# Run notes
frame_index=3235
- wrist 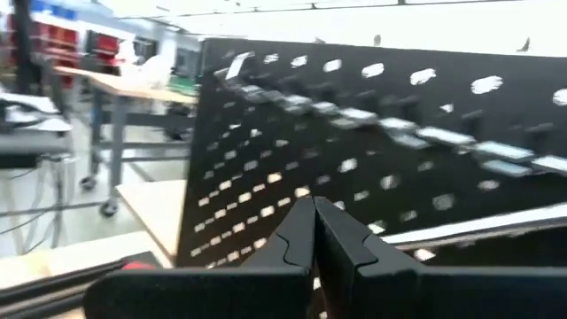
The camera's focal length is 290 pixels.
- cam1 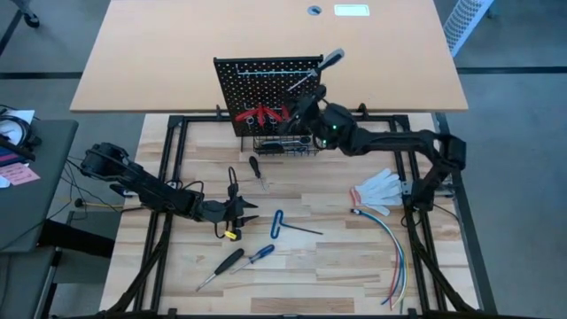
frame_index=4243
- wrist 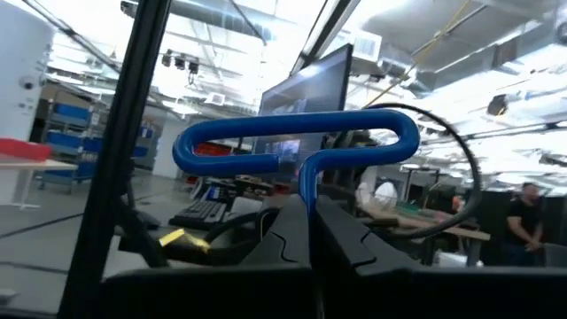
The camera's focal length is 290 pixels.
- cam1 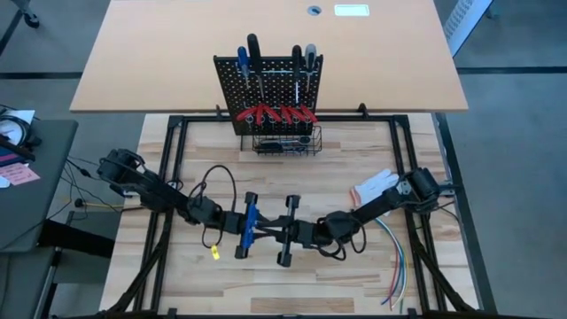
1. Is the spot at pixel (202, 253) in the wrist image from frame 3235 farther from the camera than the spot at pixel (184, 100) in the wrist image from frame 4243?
no
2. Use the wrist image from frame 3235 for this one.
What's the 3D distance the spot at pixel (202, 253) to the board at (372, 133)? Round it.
8 inches
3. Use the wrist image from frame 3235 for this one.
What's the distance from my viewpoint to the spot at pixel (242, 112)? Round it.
8 inches
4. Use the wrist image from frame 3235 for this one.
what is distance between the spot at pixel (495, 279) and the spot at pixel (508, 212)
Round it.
4 inches
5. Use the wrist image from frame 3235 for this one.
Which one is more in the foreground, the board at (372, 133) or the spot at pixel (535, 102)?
the spot at pixel (535, 102)
